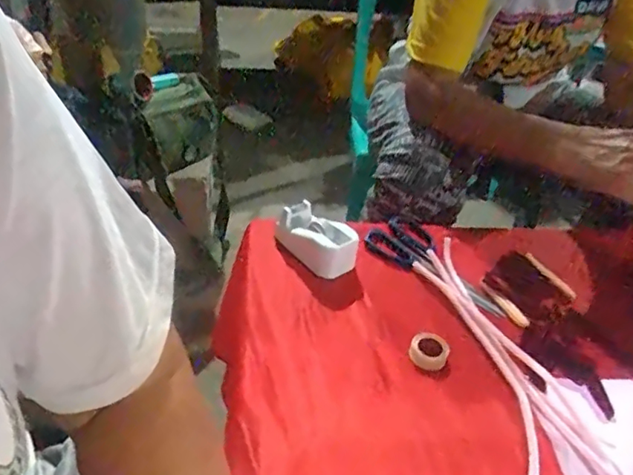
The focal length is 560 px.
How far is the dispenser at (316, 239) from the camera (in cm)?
63.6
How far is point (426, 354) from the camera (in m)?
0.534
